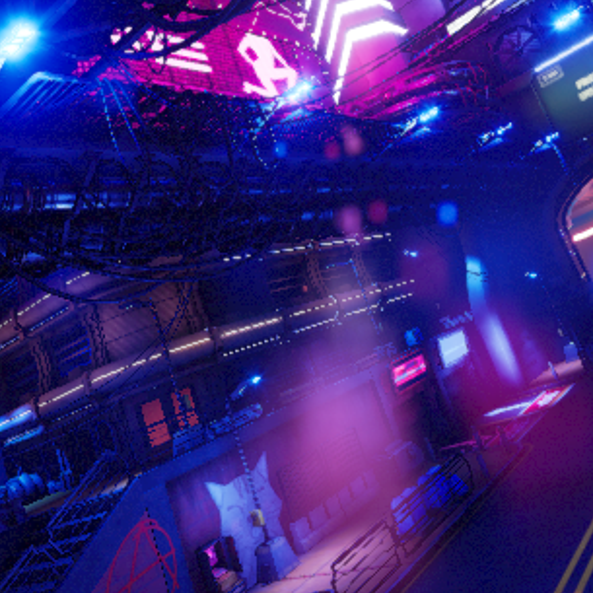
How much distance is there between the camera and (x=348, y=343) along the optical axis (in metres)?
40.3

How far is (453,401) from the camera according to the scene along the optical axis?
119 ft

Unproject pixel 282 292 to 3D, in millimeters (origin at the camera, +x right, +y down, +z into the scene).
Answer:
(-635, -521, 37369)

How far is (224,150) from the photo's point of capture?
17378 millimetres

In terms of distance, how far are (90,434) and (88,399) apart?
2961 mm

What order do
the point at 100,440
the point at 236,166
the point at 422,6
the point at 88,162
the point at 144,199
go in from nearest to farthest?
the point at 88,162, the point at 144,199, the point at 236,166, the point at 100,440, the point at 422,6

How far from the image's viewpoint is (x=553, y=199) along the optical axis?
137 ft

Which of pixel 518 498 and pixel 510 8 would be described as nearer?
pixel 518 498

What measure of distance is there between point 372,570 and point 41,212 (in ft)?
43.7

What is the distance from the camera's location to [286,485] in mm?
24906

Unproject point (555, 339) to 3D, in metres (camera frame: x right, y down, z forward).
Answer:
(17.41, 2.63, 41.46)

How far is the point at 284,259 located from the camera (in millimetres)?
38149

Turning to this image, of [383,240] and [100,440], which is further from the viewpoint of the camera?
[383,240]

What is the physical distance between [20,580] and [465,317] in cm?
2809

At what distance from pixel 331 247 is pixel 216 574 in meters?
23.0

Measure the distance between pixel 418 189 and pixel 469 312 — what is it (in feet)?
52.0

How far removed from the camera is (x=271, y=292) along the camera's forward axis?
3653 centimetres

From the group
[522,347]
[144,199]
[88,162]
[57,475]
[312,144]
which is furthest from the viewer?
[522,347]

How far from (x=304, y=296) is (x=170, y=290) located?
9.66 m

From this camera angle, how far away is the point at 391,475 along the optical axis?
27175 millimetres

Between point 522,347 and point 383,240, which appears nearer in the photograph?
point 522,347

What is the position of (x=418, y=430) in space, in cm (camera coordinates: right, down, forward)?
(638, 647, 3296)

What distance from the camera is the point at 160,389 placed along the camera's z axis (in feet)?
102
